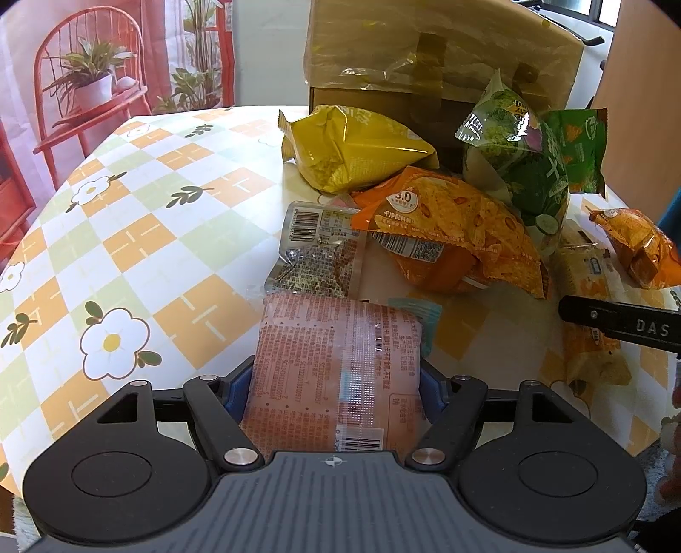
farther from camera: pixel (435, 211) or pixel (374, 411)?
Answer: pixel (435, 211)
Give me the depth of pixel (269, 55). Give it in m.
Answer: approx. 1.222 metres
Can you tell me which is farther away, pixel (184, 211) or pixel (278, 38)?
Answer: pixel (278, 38)
